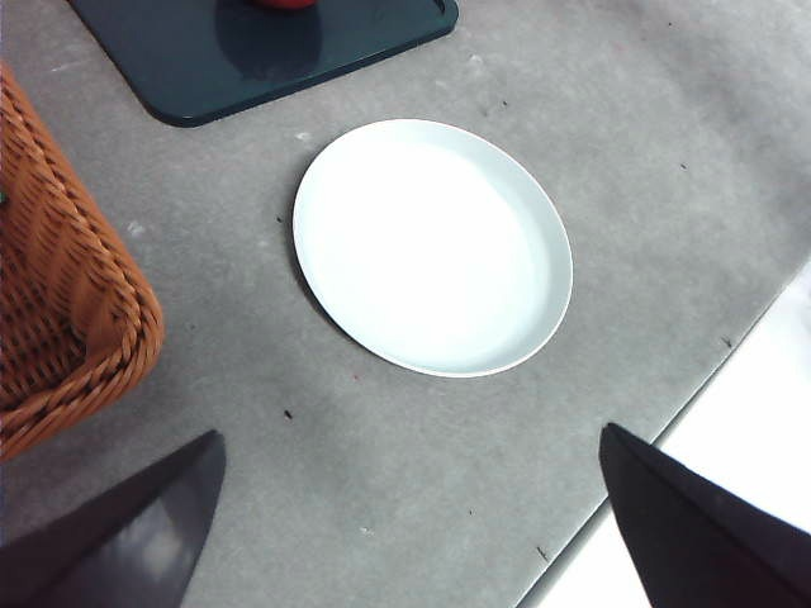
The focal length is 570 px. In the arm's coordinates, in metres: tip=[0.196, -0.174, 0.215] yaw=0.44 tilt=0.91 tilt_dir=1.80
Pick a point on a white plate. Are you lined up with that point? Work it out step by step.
White plate: at (431, 247)
Spot straight below the gripper: (320, 556)
Gap right in the image ≈ 0.057 m
Gap up in the image ≈ 0.187 m
Image right, in the arm's axes = (cos(yaw), sin(yaw)) = (cos(0.44), sin(0.44)) = (0.905, 0.426)
Image up, in the arm's axes = (-sin(yaw), cos(yaw)) = (-0.426, 0.905)
Move = gap right · image right + gap up · image up = 0.057 · (0.905, 0.426) + 0.187 · (-0.426, 0.905) = (-0.028, 0.194) m
New position = tip + move = (0.196, -0.174) + (-0.028, 0.194) = (0.168, 0.020) m
Distance to move = √((-0.028)² + 0.194²) = 0.196 m
Lined up (within 0.02 m)? 0.196 ≥ 0.02, so no
